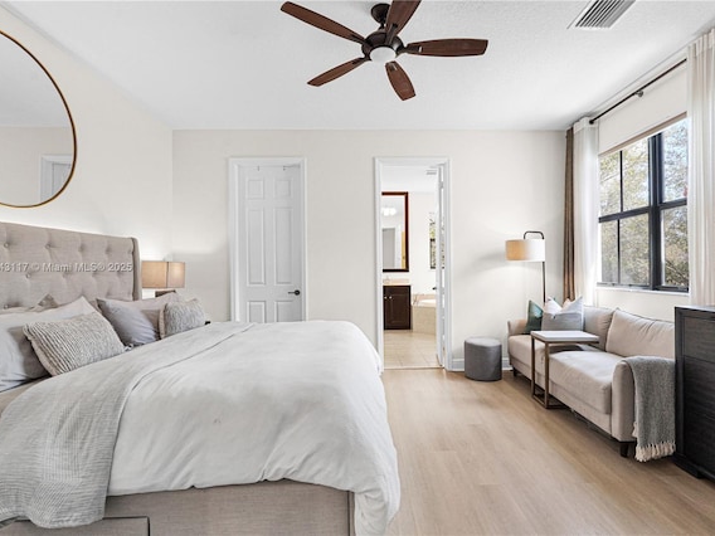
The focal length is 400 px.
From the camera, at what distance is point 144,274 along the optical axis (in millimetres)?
3476

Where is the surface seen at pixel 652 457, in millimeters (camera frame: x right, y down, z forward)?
(1673, 1073, 2185)

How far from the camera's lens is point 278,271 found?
14.9 feet

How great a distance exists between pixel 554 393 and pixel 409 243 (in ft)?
15.2

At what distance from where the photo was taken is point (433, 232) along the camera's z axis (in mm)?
7515

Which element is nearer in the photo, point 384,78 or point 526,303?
point 384,78

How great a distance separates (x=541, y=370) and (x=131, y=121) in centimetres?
424

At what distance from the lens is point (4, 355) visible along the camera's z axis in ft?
5.51

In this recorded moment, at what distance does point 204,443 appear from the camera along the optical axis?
137 centimetres

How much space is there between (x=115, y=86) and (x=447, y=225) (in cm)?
337

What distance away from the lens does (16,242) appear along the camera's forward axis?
2.28 meters

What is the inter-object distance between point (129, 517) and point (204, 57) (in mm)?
2825

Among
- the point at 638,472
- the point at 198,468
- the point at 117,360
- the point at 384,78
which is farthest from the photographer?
the point at 384,78

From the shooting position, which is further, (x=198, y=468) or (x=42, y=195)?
(x=42, y=195)

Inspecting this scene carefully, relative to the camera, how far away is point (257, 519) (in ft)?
4.57

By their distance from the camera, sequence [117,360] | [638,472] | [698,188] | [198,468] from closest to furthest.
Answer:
[198,468] → [117,360] → [638,472] → [698,188]

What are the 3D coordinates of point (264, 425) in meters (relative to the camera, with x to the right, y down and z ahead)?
(-0.31, 0.54, 1.37)

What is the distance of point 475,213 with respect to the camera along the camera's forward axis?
4.45 metres

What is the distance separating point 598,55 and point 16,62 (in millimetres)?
3824

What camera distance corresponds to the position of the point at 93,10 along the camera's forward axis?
242 centimetres

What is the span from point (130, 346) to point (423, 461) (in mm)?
1841

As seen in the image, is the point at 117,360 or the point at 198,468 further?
the point at 117,360

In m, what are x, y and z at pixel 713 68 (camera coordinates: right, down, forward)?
(2.27, -1.27, 2.45)
